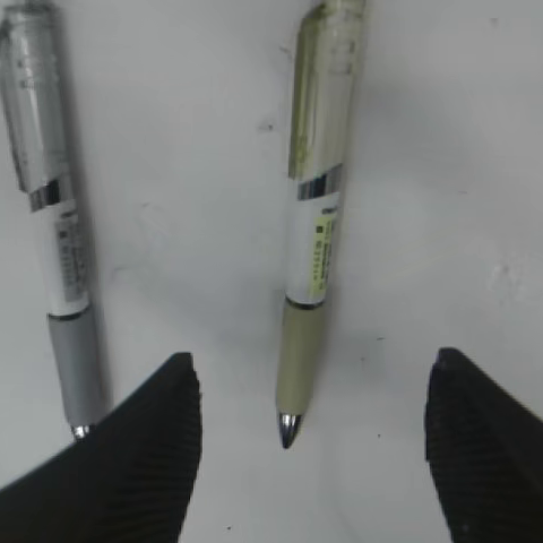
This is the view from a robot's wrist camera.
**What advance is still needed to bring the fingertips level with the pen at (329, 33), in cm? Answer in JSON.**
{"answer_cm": 4.5}

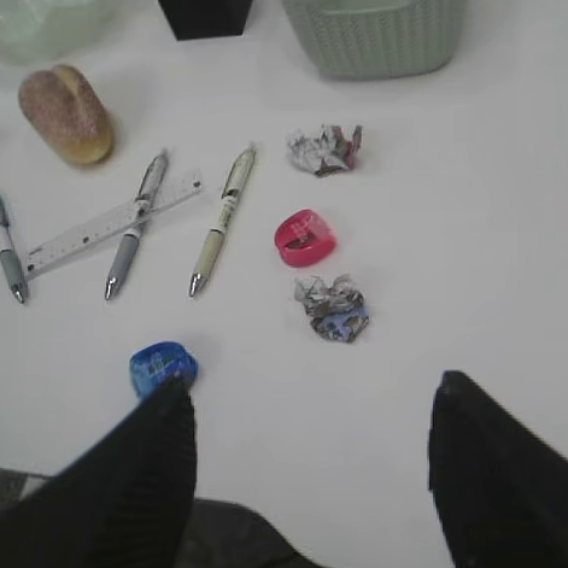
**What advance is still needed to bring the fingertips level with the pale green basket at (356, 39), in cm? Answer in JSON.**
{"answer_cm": 39.8}

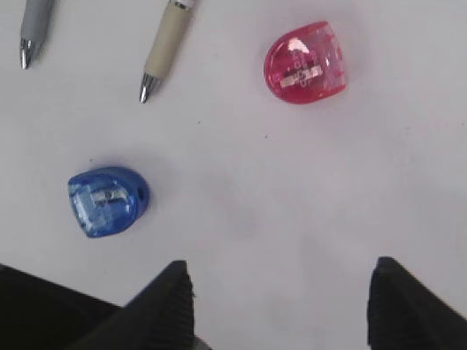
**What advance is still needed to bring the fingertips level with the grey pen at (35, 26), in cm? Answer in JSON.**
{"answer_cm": 14.5}

